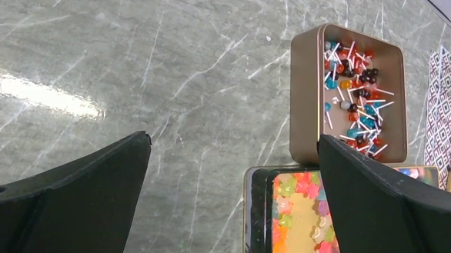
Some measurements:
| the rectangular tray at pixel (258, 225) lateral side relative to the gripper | Right. |
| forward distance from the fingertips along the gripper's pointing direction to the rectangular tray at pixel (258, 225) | 1 in. |
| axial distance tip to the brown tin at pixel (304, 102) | 7 in. |
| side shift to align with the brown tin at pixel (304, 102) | Right by 3 in. |
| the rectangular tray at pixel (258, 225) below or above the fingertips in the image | Below. |
